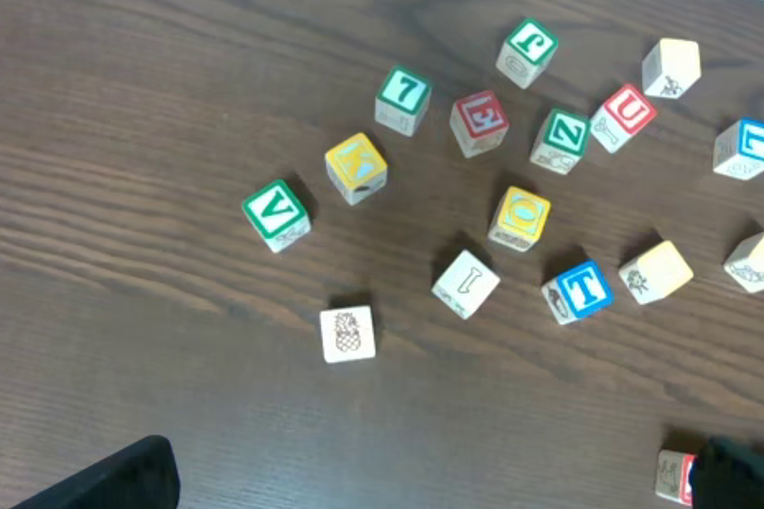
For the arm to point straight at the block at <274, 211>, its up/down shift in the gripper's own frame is 3.7 centimeters down.
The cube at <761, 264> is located 35.7 centimeters from the end effector's fingertips.
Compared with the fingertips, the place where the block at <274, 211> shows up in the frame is higher.
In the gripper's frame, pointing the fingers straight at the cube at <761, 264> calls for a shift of 22.8 centimeters right and 8.0 centimeters down.
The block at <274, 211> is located 26.7 centimeters from the end effector's fingertips.
